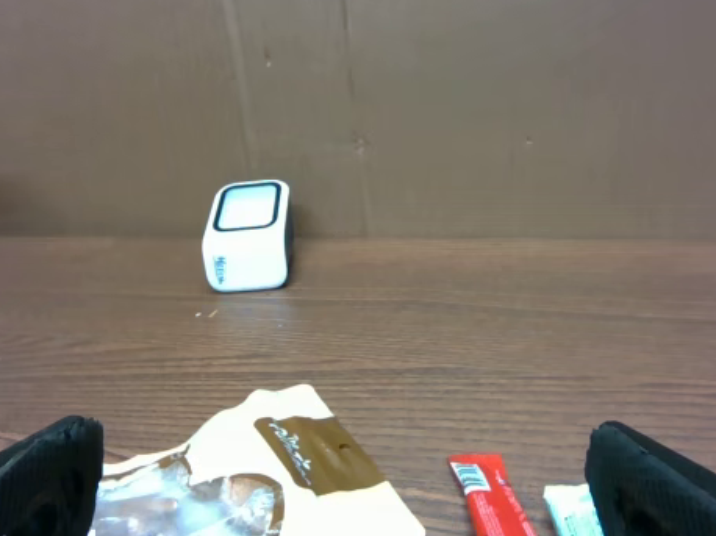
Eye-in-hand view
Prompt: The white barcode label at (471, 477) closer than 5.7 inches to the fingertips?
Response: No

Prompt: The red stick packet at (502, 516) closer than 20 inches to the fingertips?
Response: Yes

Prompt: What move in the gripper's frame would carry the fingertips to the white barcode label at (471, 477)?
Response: Right 2.9 inches, down 6.7 inches, forward 5.8 inches

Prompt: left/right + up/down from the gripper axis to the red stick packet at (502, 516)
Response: Right 3.2 inches, down 6.5 inches

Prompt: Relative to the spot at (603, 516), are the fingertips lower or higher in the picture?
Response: Higher

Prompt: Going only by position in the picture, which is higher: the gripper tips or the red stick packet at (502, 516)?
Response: The gripper tips

